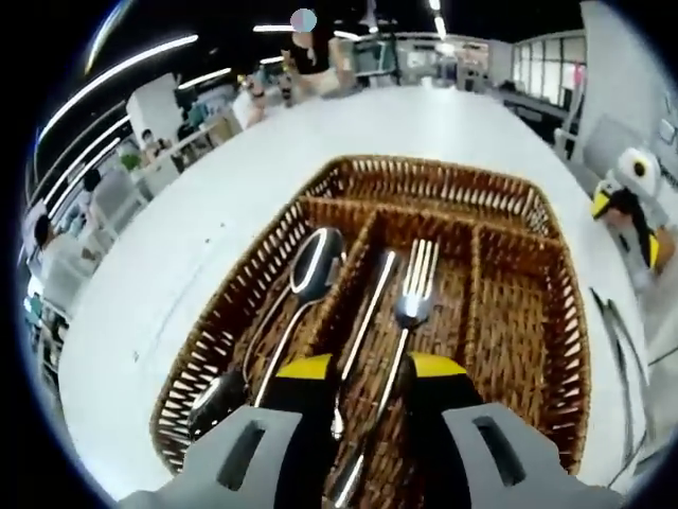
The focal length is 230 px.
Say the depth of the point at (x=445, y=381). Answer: 8.2 cm or so.
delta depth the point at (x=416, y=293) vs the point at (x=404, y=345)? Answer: Something like 2.3 cm.
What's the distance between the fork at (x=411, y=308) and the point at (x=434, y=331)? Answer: Best guess: 2.4 cm.
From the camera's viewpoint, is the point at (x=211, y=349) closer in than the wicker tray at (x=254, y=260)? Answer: yes
